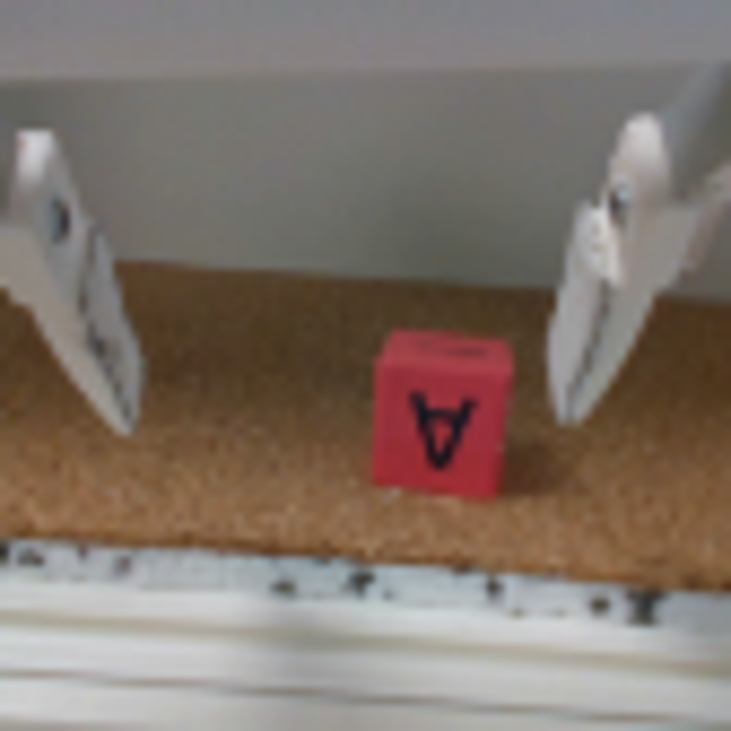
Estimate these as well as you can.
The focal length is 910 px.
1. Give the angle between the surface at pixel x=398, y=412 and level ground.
About 87°
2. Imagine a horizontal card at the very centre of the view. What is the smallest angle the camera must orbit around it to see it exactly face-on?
About 72°
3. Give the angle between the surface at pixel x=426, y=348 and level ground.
About 1°
